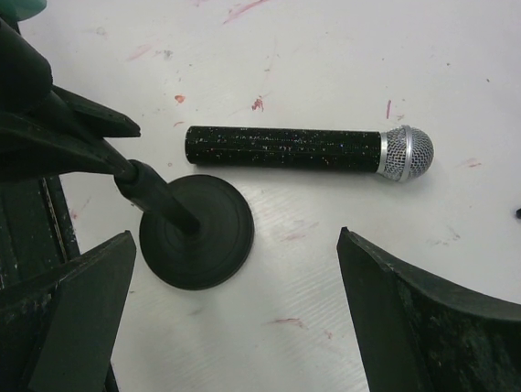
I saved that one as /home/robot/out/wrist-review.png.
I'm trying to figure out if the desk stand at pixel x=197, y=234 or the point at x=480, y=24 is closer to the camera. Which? The desk stand at pixel x=197, y=234
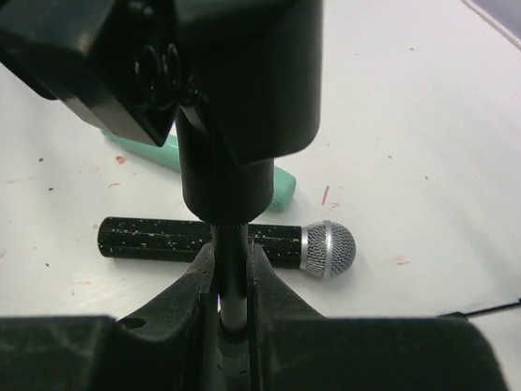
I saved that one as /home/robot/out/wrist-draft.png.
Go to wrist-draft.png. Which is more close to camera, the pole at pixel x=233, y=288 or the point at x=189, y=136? The point at x=189, y=136
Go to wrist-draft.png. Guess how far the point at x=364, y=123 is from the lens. 44.5 centimeters
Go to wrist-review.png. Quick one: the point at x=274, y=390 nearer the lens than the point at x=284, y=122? Yep
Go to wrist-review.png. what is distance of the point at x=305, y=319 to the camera 31.1 centimeters
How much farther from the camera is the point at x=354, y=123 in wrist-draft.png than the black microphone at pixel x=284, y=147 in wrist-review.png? 10.9 centimeters
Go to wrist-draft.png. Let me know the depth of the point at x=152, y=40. 6.4 centimeters
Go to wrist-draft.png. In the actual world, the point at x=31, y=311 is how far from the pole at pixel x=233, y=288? 29.3 centimeters
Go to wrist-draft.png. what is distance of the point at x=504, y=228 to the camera 37.0 centimeters
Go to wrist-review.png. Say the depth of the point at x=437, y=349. 7.3 centimeters
